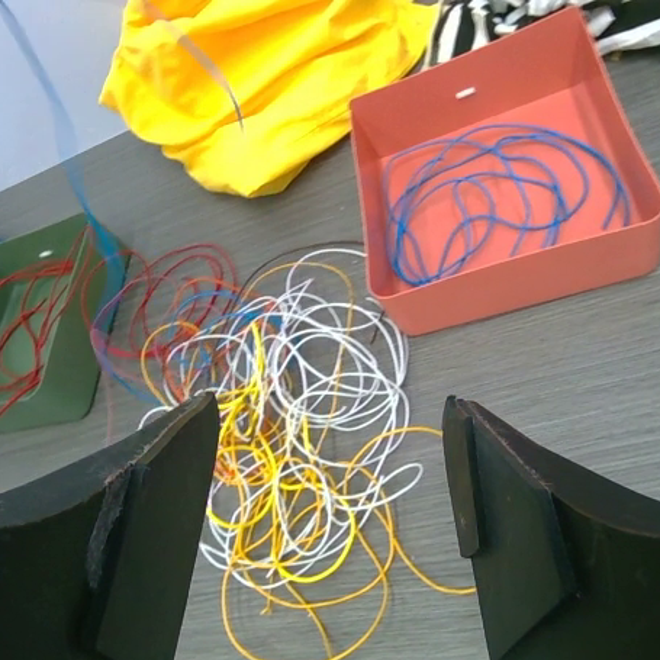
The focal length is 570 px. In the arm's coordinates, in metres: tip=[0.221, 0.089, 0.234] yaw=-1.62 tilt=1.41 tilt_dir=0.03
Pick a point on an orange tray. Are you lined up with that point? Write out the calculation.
Orange tray: pixel (540, 76)
Spot straight below the gripper: (505, 554)
Offset right in the picture ≈ 0.083 m
Offset up in the picture ≈ 0.351 m
Picture right, in the arm's axes = (cos(yaw), sin(yaw)) = (cos(-1.62), sin(-1.62)) = (-0.049, -0.999)
Picture up, in the arm's axes = (-sin(yaw), cos(yaw)) = (0.999, -0.049)
Move = offset right · picture right + offset up · picture up = 0.083 · (-0.049, -0.999) + 0.351 · (0.999, -0.049) = (0.347, -0.100) m
Target = tip + move = (0.221, 0.089) + (0.347, -0.100) = (0.568, -0.011) m
Distance to move = √(0.347² + (-0.100)²) = 0.361 m
Lined up (within 0.02 m)? 0.361 ≥ 0.02, so no
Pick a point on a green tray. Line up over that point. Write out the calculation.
Green tray: pixel (64, 395)
Spot straight below the gripper: (505, 554)
Offset right in the picture ≈ -0.354 m
Offset up in the picture ≈ 0.152 m
Picture right, in the arm's axes = (cos(yaw), sin(yaw)) = (cos(-1.62), sin(-1.62)) = (-0.049, -0.999)
Picture up, in the arm's axes = (-sin(yaw), cos(yaw)) = (0.999, -0.049)
Move = offset right · picture right + offset up · picture up = -0.354 · (-0.049, -0.999) + 0.152 · (0.999, -0.049) = (0.169, 0.346) m
Target = tip + move = (0.221, 0.089) + (0.169, 0.346) = (0.390, 0.435) m
Distance to move = √(0.169² + 0.346²) = 0.385 m
Lined up before the move (within 0.02 m)? 0.385 ≥ 0.02, so no
